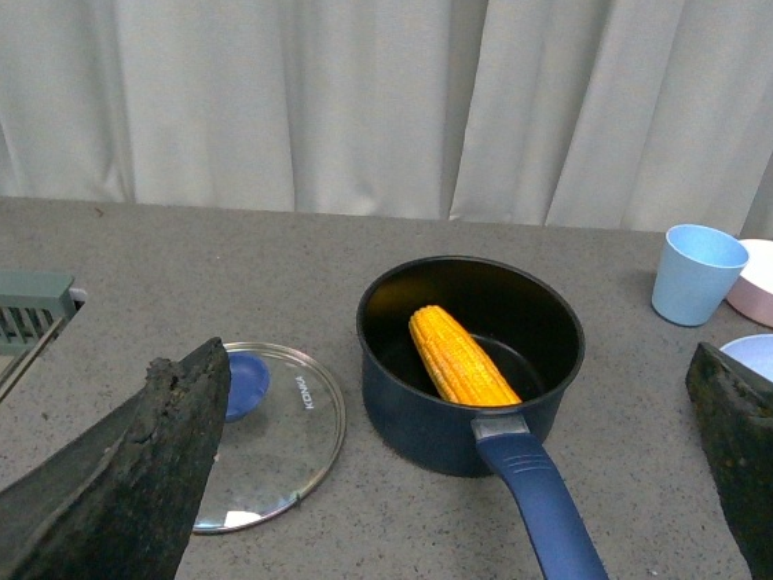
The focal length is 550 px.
What's the fingertip-to-target distance if the target is the pot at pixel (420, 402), in mm?
Answer:
Estimated at 261 mm.
